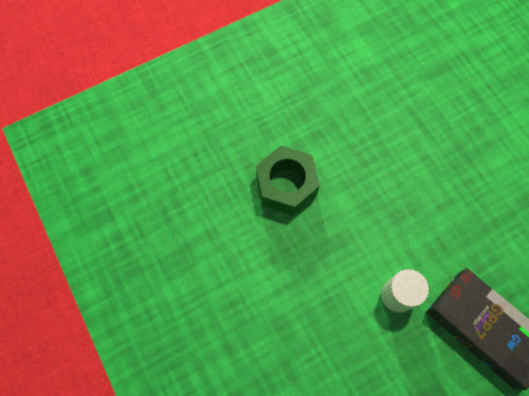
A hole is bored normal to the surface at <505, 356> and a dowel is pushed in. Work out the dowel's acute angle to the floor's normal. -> 0°
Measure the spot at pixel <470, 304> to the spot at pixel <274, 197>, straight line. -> 14 centimeters
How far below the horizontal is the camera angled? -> 71°
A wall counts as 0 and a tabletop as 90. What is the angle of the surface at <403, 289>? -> 90°
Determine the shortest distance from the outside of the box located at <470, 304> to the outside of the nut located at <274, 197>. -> 10 centimeters
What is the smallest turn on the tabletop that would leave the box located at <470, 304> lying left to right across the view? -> 43°
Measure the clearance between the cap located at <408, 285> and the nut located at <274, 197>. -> 7 centimeters
